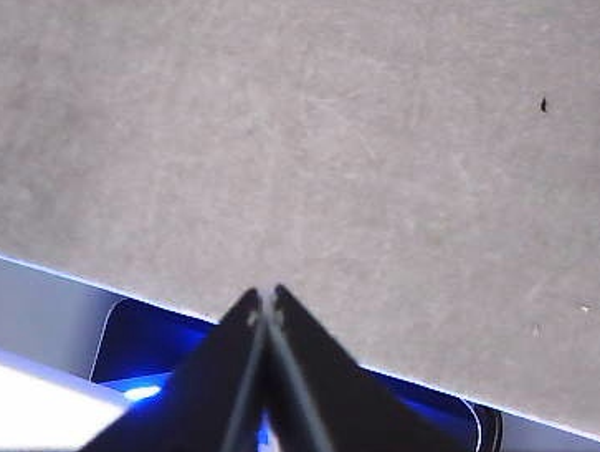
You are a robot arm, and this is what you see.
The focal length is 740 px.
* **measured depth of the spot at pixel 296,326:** 11 centimeters
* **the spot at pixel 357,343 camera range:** 34 centimeters
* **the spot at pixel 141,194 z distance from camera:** 37 centimeters
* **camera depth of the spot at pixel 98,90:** 37 centimeters
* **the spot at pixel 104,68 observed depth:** 37 centimeters
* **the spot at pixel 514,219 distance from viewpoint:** 32 centimeters
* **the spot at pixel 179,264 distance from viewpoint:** 36 centimeters
